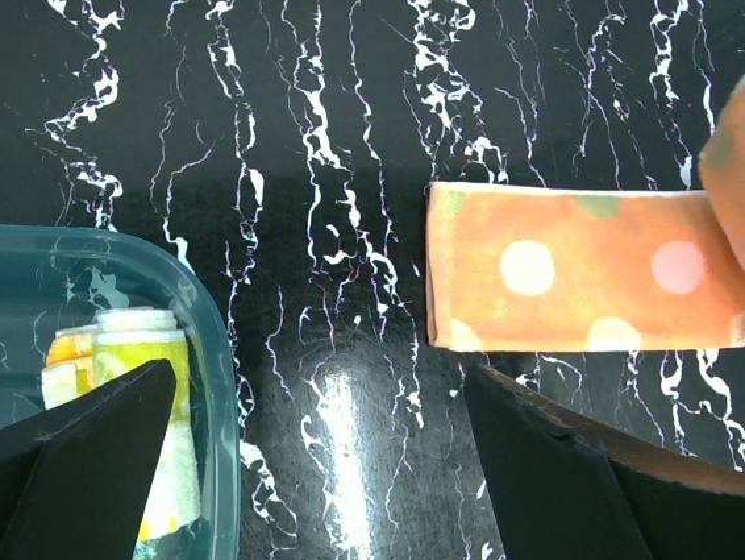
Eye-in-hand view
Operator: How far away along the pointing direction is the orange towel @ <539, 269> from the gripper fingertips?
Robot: 201 mm
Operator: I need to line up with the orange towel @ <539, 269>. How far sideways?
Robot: right: 166 mm
